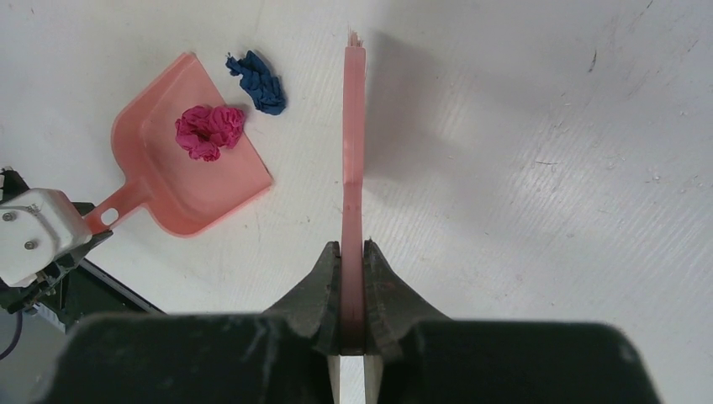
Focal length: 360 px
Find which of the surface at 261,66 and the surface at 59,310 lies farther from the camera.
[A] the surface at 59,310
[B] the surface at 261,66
A
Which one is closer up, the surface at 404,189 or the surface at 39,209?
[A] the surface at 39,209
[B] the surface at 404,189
A
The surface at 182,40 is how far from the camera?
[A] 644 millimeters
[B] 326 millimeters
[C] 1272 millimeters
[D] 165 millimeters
B
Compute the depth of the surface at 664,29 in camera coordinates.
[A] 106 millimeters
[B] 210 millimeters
B
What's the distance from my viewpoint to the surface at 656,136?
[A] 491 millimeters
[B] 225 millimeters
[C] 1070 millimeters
B
